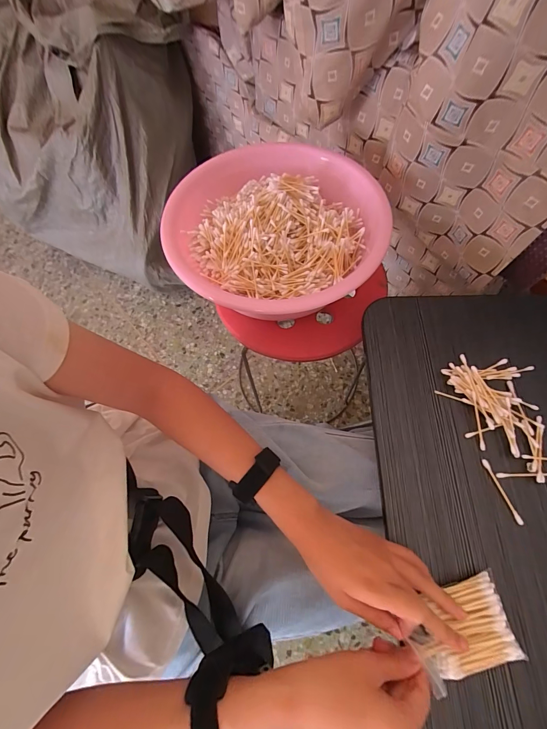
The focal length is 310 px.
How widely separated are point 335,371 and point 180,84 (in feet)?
2.824

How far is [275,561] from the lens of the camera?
1.254ft

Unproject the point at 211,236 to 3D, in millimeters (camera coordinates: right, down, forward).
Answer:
(-94, -197, 482)

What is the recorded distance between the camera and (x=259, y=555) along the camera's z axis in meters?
0.392

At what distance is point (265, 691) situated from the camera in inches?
9.48

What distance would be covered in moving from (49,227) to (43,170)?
0.690ft

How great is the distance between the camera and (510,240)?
0.494m

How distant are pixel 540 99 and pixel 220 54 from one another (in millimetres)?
679

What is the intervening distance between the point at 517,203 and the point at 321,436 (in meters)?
0.451

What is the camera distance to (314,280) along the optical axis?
0.465 meters

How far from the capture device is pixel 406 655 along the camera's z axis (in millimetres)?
274

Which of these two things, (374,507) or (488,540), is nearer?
(488,540)

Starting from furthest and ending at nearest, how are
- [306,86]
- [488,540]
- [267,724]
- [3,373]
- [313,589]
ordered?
[306,86], [313,589], [488,540], [267,724], [3,373]

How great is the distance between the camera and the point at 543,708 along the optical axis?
0.277 meters

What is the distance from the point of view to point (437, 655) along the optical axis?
0.915 ft

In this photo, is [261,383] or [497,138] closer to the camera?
[497,138]

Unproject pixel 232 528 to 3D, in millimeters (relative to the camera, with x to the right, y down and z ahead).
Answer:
(-57, 230, 441)

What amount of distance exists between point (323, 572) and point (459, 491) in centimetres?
18.1

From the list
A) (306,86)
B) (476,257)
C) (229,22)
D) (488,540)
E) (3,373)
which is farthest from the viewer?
(229,22)

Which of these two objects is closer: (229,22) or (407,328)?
(407,328)

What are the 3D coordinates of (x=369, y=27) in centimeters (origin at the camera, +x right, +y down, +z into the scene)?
(13.7, -47.5, 43.4)

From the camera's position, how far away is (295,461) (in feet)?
1.385

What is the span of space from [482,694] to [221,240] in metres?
0.597
